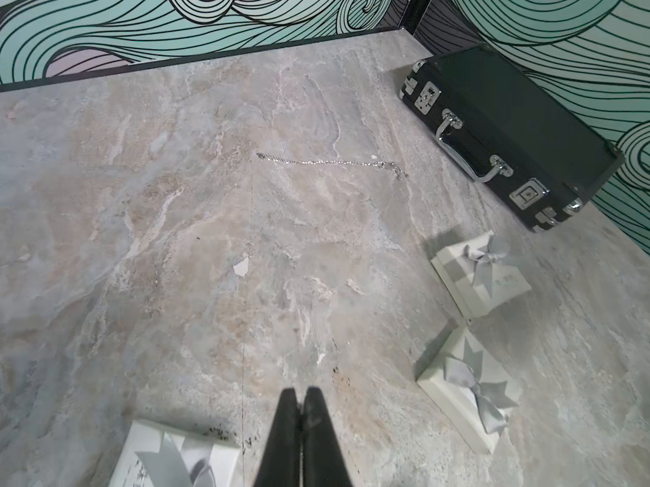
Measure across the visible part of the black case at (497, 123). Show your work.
Physical size: about 28.4 cm
Edges: (423, 60), (588, 200)
Size in the image = sqrt((588 - 423)^2 + (200 - 60)^2) = 216 px
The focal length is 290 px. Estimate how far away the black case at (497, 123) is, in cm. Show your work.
Depth = focal length * physical size / size in the image = 290 * 28.4 / 216 = 38.1 cm
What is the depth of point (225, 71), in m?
0.43
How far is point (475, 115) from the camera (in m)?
0.41
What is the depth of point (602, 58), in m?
0.46
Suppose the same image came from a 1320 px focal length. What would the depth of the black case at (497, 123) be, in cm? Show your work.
Depth = focal length * physical size / size in the image = 1320 * 28.4 / 216 = 173.6 cm
